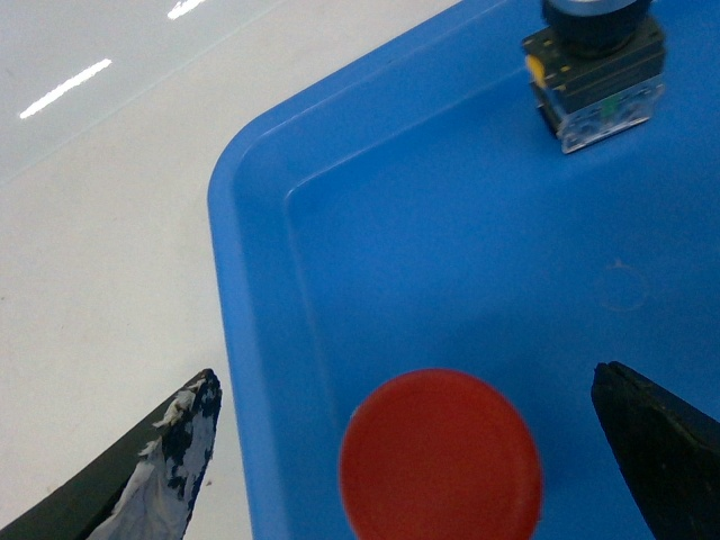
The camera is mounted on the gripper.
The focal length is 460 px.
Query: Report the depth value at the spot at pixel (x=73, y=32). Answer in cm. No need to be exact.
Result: 30
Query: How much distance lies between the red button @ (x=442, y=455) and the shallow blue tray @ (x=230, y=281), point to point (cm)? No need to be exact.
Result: 12
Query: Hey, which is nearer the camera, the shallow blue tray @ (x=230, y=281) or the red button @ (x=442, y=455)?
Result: red button
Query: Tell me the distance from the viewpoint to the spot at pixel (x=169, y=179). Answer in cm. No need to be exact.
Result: 26
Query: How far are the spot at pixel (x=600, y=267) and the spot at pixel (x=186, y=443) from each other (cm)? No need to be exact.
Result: 14
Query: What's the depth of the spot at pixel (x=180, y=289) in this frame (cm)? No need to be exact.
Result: 22
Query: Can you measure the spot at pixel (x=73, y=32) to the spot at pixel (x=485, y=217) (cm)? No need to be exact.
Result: 30
